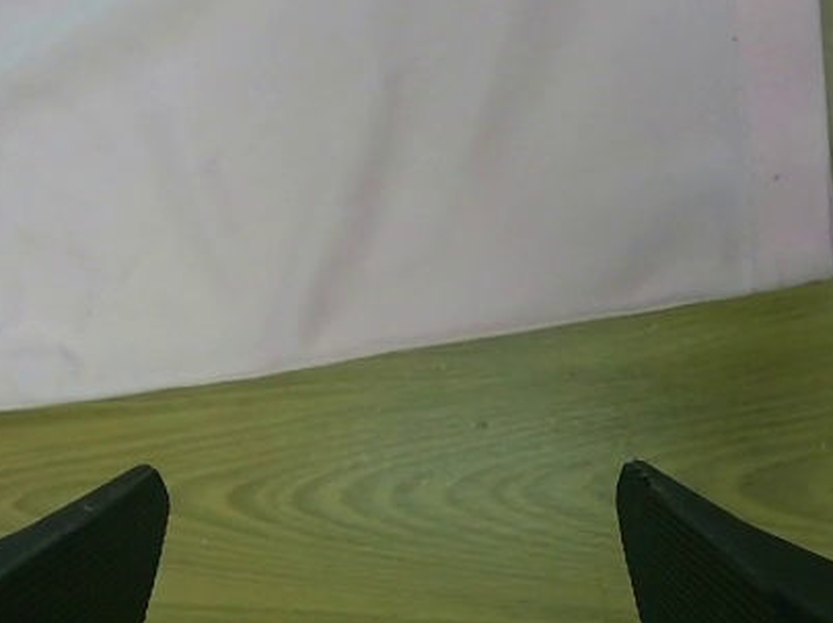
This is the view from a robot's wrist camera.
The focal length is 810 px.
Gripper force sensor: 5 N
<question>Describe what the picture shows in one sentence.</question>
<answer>A pale, slightly creased cloth lies on a greenish wood-grain surface, with the two dark fingers of a gripper reaching in from the lower corners.</answer>
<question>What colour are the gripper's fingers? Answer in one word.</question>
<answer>Black</answer>
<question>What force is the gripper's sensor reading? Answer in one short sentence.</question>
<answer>The gripper force sensor reads 5 N.</answer>
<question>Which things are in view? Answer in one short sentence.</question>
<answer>A pale cloth, a wood-grain surface and two dark gripper fingers are in view.</answer>
